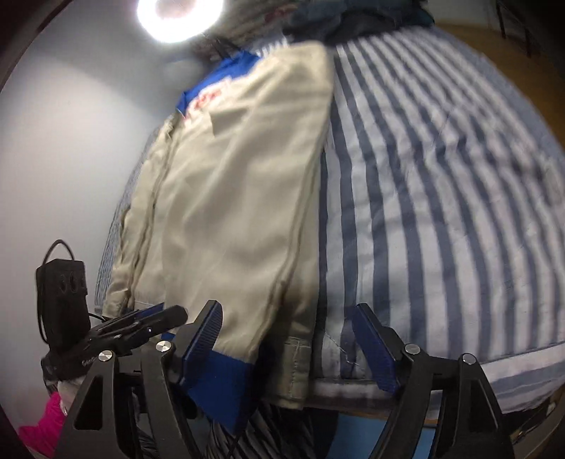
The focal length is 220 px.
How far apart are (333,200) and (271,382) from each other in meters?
0.135

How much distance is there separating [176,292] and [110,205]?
25.52 inches

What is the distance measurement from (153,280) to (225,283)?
143mm

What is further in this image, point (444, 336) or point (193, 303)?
point (193, 303)

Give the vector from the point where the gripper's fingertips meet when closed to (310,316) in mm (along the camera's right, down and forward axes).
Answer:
(17, 10, 1)

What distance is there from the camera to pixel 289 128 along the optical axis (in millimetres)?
188

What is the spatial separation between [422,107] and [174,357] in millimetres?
236

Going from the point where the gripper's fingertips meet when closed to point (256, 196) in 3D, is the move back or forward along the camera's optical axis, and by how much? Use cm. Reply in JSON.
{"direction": "forward", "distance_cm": 4.8}

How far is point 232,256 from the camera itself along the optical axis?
0.553 feet

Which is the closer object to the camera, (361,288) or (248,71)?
(361,288)

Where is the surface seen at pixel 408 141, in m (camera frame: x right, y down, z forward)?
(0.097, -0.077, 0.131)

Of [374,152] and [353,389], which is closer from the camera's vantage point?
[353,389]

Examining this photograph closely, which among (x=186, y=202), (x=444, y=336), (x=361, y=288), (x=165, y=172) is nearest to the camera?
(x=444, y=336)

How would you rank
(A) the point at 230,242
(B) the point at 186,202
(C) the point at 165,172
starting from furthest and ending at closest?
(C) the point at 165,172, (B) the point at 186,202, (A) the point at 230,242

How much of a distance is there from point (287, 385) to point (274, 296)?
0.194ft

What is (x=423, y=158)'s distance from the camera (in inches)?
4.74

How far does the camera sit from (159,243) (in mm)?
259

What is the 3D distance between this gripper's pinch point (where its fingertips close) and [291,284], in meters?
0.015

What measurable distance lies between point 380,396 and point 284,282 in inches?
3.70

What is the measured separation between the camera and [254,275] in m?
0.151

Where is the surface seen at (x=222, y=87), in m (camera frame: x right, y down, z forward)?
(-0.124, -0.334, 0.366)

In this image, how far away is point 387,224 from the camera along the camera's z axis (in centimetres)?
12.3

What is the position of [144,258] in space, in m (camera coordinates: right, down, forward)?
(-0.201, 0.023, 0.274)

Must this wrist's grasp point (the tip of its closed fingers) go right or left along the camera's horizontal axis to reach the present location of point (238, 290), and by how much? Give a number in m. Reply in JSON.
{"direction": "left", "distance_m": 0.032}

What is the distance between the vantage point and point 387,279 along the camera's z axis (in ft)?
0.371

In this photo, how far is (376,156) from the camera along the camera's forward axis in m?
0.142

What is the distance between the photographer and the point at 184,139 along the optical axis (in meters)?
0.350
